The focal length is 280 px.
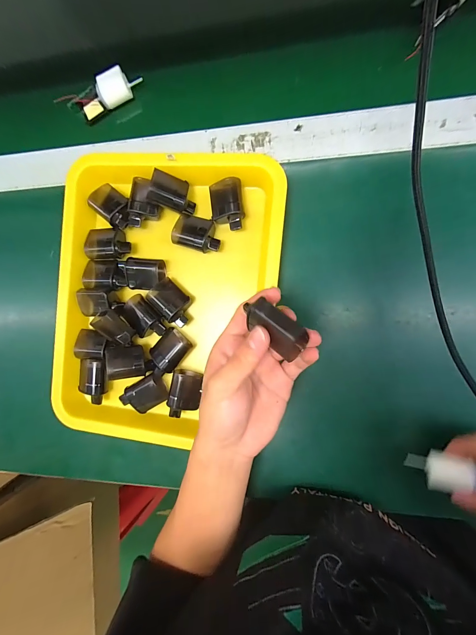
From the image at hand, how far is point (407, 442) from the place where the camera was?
295 millimetres

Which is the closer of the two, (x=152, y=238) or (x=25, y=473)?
(x=152, y=238)

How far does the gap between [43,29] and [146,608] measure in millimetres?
2162

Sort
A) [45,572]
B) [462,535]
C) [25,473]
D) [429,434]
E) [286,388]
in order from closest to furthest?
1. [286,388]
2. [429,434]
3. [462,535]
4. [45,572]
5. [25,473]

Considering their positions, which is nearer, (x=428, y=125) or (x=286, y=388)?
(x=286, y=388)

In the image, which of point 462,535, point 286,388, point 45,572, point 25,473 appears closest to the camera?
point 286,388

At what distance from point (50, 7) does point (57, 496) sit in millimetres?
2115

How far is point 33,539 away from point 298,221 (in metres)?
0.503

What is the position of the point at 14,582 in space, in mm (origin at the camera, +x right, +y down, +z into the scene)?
(-270, 321, 334)

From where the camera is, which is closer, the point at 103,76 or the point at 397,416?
the point at 397,416

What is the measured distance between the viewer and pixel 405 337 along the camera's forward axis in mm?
297

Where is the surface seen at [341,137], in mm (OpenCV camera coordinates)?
(116, -201, 308)

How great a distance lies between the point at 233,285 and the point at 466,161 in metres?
0.280

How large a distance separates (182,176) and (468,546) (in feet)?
1.730

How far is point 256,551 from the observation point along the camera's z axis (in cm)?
24.1

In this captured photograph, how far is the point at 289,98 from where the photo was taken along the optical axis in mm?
765

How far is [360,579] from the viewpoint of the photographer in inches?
9.59

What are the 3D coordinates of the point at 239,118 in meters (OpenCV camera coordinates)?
(0.006, -0.653, 0.903)

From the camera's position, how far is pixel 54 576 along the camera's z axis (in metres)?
0.364

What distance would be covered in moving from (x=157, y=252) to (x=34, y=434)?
12.68 inches

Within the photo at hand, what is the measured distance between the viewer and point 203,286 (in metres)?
0.336

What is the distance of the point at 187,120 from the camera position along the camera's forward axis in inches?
35.92

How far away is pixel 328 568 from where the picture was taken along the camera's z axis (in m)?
0.236
